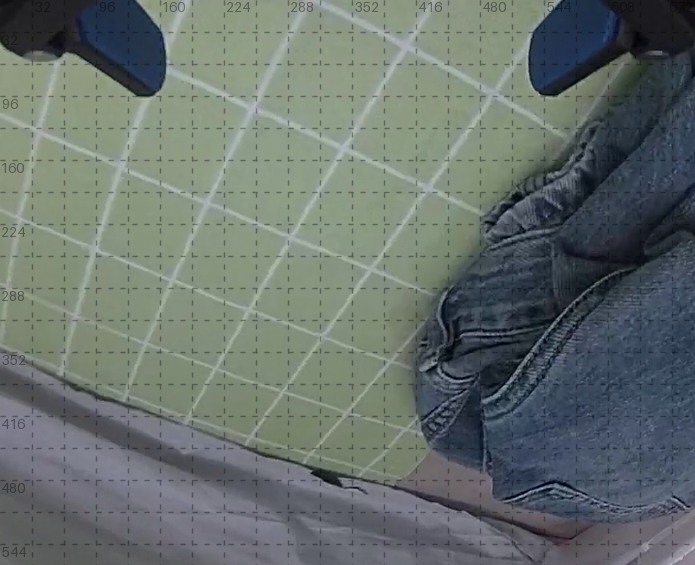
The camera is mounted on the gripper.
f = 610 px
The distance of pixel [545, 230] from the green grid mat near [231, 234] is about 5.0 inches.
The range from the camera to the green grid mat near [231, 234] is 9.8 inches.
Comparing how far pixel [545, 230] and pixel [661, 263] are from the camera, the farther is pixel [545, 230].
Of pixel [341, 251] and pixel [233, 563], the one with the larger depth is pixel [233, 563].
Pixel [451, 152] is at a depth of 8.9 inches.
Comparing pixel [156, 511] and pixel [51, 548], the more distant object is pixel [156, 511].
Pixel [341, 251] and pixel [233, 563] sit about 7.8 inches from each other.
